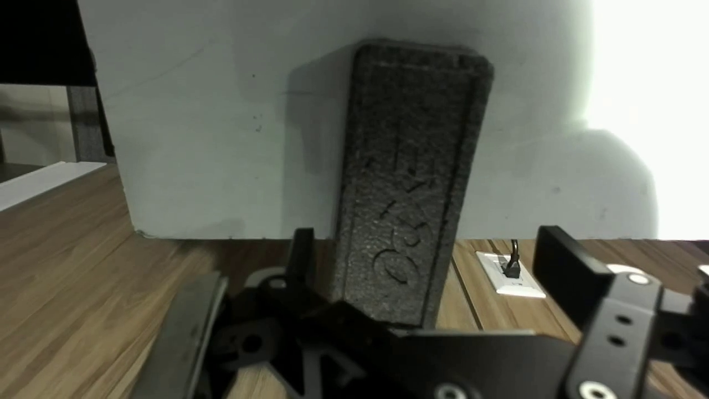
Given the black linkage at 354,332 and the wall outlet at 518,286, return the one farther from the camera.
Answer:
The wall outlet.
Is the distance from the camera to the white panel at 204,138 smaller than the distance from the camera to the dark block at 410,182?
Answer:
No.
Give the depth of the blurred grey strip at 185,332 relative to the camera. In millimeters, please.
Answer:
92 millimeters.
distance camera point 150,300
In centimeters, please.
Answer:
63 centimeters.
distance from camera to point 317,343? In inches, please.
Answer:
4 inches.
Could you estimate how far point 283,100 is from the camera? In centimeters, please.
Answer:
18 centimeters.
